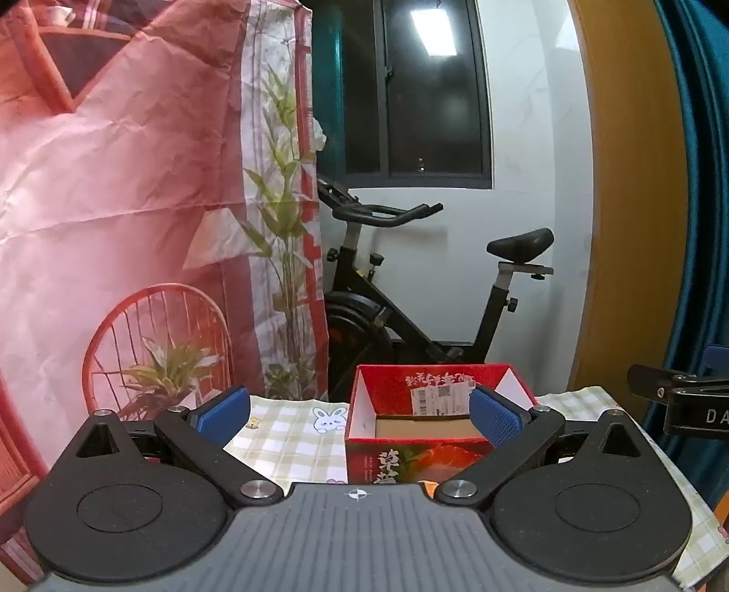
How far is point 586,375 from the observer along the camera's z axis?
0.800 m

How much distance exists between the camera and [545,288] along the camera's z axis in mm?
1339

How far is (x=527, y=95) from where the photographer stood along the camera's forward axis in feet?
3.653

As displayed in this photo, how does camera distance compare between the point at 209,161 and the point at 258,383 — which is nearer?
the point at 209,161

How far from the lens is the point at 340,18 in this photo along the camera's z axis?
4.636 ft

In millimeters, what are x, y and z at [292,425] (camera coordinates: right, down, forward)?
(-139, 246, 668)

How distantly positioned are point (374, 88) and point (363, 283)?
103.6 centimetres

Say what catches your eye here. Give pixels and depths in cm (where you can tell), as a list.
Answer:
- white bunny [328,420]: 68.9 cm
- dark window [433,91]
- pink printed backdrop [114,181]: 44.2 cm
- tabletop [291,437]: 62.8 cm
- red cardboard box [433,422]: 65.6 cm

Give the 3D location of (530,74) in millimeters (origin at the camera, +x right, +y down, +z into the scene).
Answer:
(740, -1011, 1071)

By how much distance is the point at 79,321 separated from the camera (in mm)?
409

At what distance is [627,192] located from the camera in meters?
0.627

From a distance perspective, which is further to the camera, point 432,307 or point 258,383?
point 432,307

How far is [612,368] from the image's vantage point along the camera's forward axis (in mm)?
763

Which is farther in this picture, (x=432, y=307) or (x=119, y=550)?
(x=432, y=307)

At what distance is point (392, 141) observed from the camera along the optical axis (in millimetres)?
1513

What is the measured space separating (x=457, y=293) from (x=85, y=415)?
1417 mm

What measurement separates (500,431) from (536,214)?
4.681 ft

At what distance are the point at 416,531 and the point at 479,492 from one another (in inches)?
0.68
